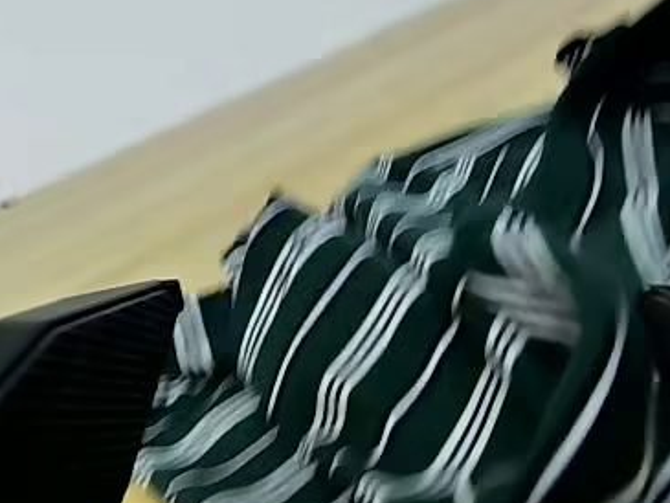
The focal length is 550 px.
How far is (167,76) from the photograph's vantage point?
66.7 centimetres

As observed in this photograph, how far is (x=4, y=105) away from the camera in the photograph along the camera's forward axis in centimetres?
60.4

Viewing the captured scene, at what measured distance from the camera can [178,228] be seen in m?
0.405

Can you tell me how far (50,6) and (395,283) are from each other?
0.579 m

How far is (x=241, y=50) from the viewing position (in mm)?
692

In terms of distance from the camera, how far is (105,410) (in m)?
0.078

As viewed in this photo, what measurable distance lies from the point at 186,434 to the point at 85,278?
22.7 centimetres

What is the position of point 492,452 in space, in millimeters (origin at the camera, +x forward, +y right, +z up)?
(134, 39, -49)

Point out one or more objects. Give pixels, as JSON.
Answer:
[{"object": "striped T-shirt", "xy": [527, 298]}]

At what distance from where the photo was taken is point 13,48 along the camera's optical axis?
1.948 feet

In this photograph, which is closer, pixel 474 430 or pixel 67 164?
pixel 474 430

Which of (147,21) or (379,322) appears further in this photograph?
(147,21)

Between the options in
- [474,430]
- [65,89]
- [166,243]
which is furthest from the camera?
[65,89]

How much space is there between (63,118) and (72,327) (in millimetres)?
639

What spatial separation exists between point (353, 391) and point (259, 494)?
3.7 cm

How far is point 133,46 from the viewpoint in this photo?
64.3 centimetres

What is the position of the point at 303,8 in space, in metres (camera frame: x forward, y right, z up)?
(0.704, -0.038, 0.308)

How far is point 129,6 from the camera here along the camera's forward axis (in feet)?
2.066
